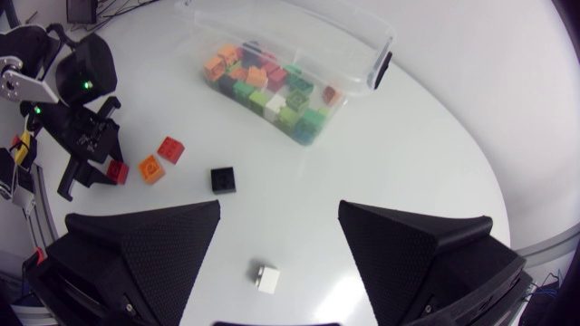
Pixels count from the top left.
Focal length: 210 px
Input: To pick up the black brick seen at (223, 179), how wide is it across?
A. 0.6 centimeters
B. 1.8 centimeters
C. 3.2 centimeters
D. 1.1 centimeters
Output: C.
Input: How much distance separates the camera from the white brick seen at (264, 278)?
A. 29.5 centimeters
B. 21.0 centimeters
C. 10.7 centimeters
D. 15.0 centimeters
Output: B.
Input: What's the z-distance of the black brick seen at (223, 179) from the camera?
A. 27.0 centimeters
B. 13.0 centimeters
C. 6.2 centimeters
D. 3.0 centimeters
Output: A.
